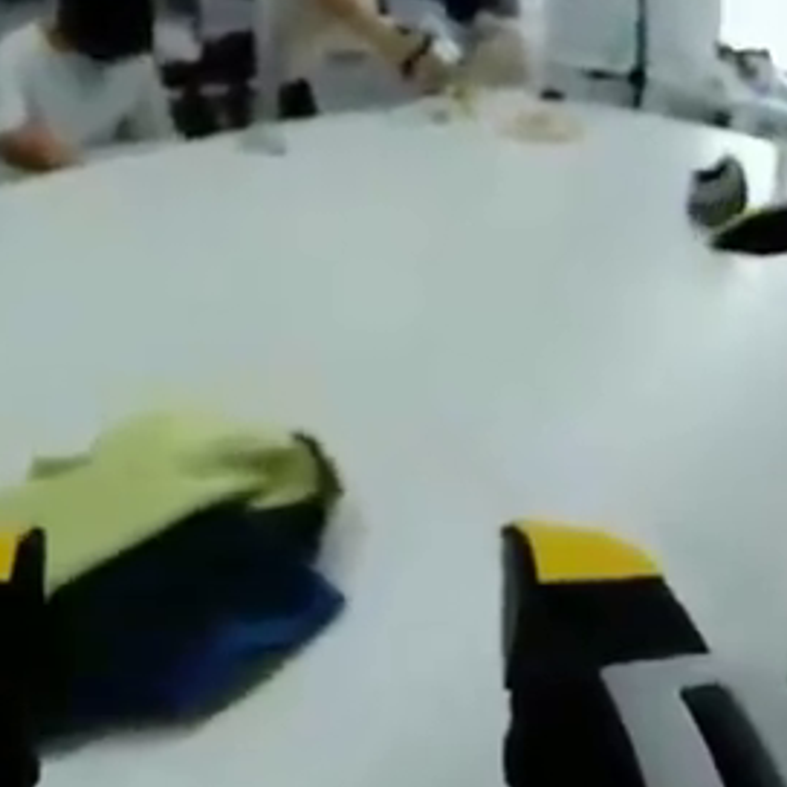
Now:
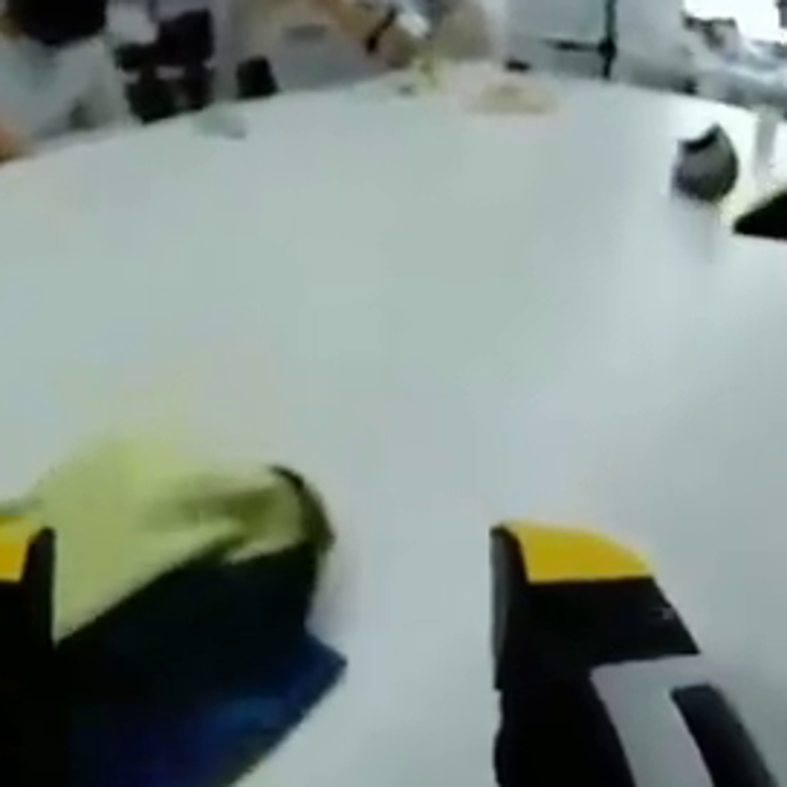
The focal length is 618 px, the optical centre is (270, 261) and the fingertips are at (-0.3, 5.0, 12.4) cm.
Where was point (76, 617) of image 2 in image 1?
[97, 555]
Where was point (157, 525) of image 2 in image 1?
[189, 472]
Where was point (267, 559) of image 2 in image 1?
[281, 508]
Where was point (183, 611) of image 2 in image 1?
[204, 547]
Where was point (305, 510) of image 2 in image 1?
[319, 470]
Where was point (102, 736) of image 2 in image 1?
[122, 649]
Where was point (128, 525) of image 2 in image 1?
[164, 472]
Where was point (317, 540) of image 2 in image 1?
[328, 494]
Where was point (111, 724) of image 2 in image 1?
[130, 639]
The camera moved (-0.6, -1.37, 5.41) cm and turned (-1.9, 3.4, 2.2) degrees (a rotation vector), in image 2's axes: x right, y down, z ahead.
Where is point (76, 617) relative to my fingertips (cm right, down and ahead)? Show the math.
In image 1: (97, 555)
Lens distortion: too large to triangulate
Depth ≈ 20.8 cm
Right of the camera ≈ -7.7 cm
Down from the camera ≈ 14.2 cm
Offset = (right, down, depth) − fingertips = (-7.7, 14.2, 20.8) − (-0.3, 5.0, 12.4) = (-7.4, 9.2, 8.4) cm
If I closed now, would that point be between the fingertips? no
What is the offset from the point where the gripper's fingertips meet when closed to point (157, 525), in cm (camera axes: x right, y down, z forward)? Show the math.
In image 1: (189, 472)
Lens distortion: too large to triangulate
Depth ≈ 24.9 cm
Right of the camera ≈ -4.9 cm
Down from the camera ≈ 11.5 cm
Offset = (right, down, depth) − fingertips = (-4.9, 11.5, 24.9) − (-0.3, 5.0, 12.4) = (-4.6, 6.5, 12.5) cm
If I closed now, would that point be between the fingertips? no
